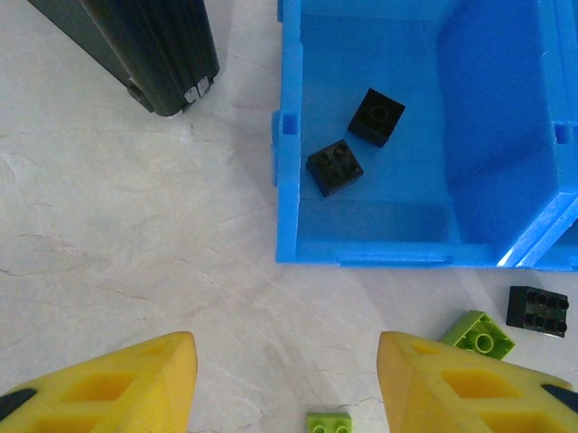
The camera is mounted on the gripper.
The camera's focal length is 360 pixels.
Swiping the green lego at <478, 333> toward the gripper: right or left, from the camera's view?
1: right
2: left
2
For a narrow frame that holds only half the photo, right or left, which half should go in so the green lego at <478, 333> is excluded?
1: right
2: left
2
